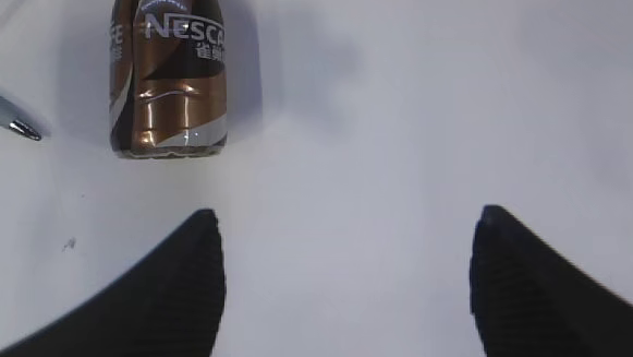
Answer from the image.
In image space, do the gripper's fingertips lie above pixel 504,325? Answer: Yes.
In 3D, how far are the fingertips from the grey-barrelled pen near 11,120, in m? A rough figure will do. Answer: Approximately 0.26 m.
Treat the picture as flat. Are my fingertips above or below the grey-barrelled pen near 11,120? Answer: Below.
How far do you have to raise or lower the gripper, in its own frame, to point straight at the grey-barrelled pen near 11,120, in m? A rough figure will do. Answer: Down by 0.06 m.
